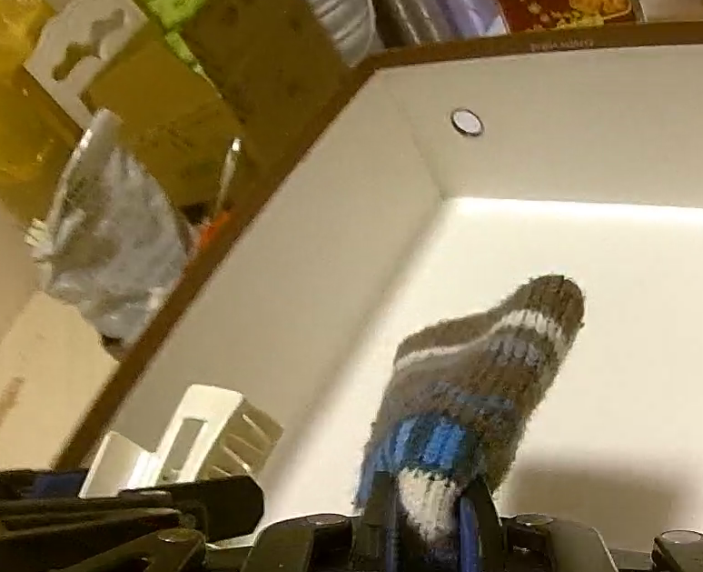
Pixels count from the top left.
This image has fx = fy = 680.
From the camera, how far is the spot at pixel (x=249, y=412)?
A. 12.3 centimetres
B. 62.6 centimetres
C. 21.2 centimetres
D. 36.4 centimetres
C
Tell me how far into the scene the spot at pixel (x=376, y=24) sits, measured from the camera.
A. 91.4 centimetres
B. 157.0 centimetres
B
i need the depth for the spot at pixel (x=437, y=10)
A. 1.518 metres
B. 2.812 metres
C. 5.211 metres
A
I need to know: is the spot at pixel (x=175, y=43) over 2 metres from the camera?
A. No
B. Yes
A
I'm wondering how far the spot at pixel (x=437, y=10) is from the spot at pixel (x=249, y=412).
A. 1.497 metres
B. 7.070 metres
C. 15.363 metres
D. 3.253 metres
A
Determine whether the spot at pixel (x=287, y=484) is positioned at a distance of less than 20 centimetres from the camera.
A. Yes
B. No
B
